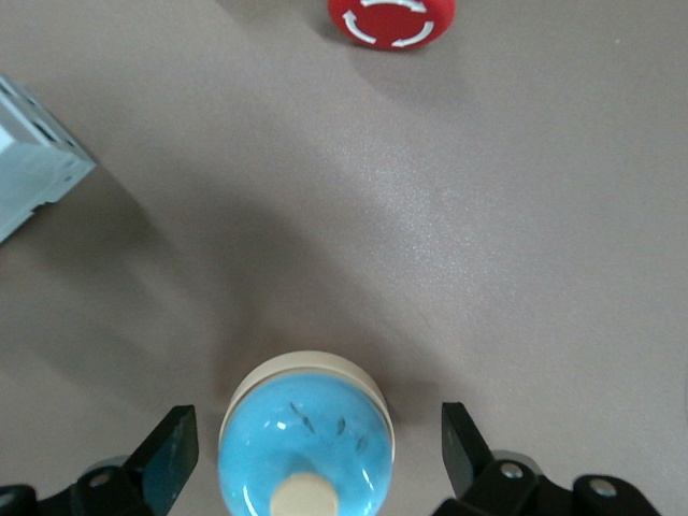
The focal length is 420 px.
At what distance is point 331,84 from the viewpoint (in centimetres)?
14.6

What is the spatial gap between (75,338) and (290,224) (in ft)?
0.292

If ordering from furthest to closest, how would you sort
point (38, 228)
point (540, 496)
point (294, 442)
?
1. point (38, 228)
2. point (294, 442)
3. point (540, 496)

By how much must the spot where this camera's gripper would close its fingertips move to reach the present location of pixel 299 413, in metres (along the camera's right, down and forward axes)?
(-0.004, -0.013, -0.037)

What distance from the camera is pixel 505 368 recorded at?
162 mm

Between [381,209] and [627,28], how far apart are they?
0.364 ft

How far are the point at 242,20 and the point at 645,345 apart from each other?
19.5 cm

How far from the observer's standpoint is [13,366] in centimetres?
15.0

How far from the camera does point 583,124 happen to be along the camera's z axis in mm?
153

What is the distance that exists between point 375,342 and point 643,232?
0.112 m

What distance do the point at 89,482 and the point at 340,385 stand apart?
73mm

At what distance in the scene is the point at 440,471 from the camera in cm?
16.5

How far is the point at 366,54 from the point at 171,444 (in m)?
0.144

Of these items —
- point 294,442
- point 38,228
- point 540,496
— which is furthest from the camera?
point 38,228

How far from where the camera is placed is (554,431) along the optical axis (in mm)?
166

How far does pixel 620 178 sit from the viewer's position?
156mm

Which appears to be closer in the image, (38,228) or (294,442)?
(294,442)

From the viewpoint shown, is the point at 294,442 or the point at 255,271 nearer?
the point at 294,442

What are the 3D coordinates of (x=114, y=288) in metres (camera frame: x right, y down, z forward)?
(-0.084, 0.010, 0.149)

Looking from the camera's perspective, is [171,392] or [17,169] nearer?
[17,169]

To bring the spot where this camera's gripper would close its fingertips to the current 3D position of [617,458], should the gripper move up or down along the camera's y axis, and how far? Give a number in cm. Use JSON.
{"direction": "down", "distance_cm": 2.2}

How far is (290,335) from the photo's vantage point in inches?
6.13

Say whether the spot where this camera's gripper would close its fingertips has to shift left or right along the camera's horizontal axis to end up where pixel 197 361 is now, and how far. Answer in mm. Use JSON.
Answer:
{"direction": "left", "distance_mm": 45}

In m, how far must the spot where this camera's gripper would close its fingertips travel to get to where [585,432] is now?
0.108

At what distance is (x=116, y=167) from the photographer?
14.4 cm

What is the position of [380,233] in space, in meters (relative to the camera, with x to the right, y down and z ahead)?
(0.012, -0.009, 0.153)

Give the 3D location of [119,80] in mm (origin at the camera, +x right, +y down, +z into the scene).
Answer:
(-78, -61, 141)
